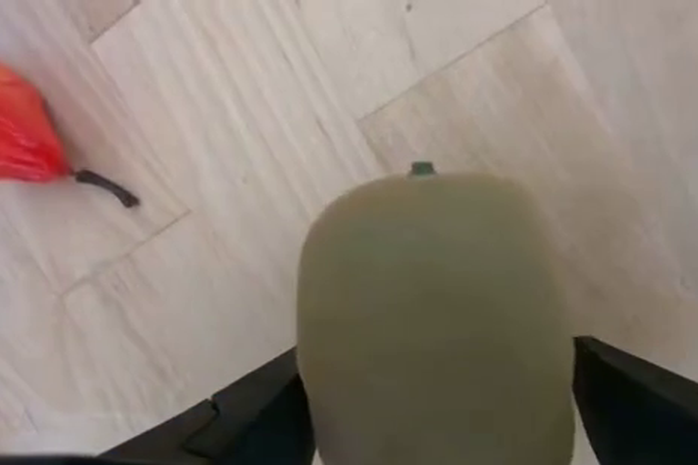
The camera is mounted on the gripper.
- Once the picture is given a quarter turn to the left, is the stem at (106, 185) positioned lower or higher than the brown-green oval fruit at (433, 346)? Return JSON.
- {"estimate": "lower"}
- From the camera's angle, does the stem at (106, 185) head right if it's pushed away from the brown-green oval fruit at (433, 346)? Return JSON.
- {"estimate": "no"}
- A gripper starting at the camera moves straight at a fixed speed. Which of the stem at (106, 185) or the brown-green oval fruit at (433, 346) takes more time to reach? Return JSON.
- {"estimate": "the stem"}
- Suppose the image is mirrored top-to-bottom; is the stem at (106, 185) then positioned lower in it than the brown-green oval fruit at (433, 346)? Return JSON.
- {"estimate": "yes"}
